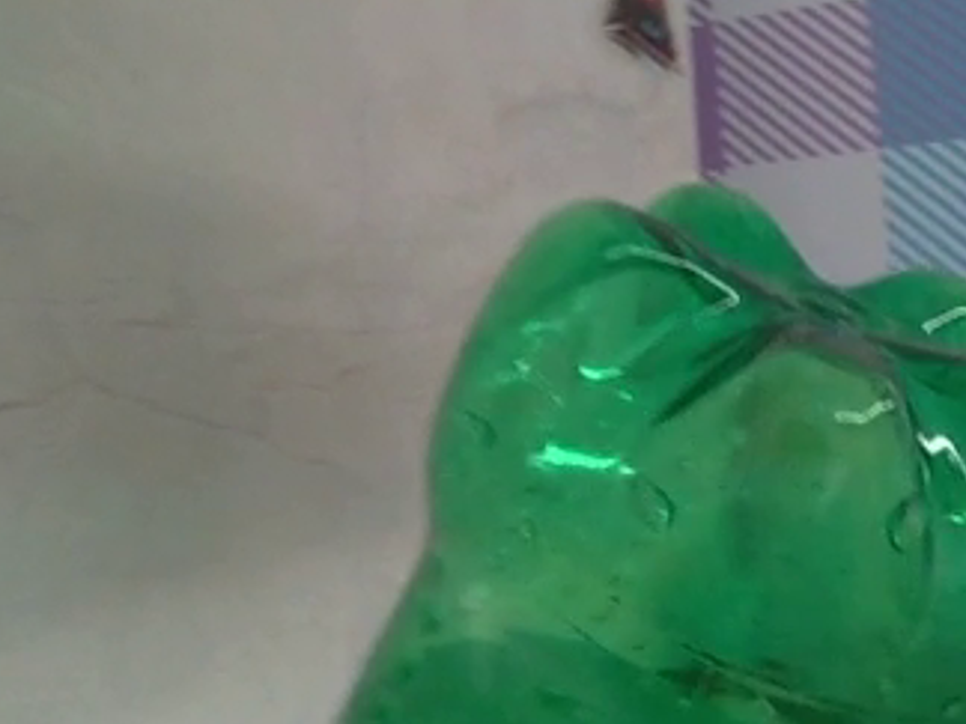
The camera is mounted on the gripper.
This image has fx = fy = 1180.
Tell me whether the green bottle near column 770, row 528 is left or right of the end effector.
right
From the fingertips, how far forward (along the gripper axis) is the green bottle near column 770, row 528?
around 0.005 meters
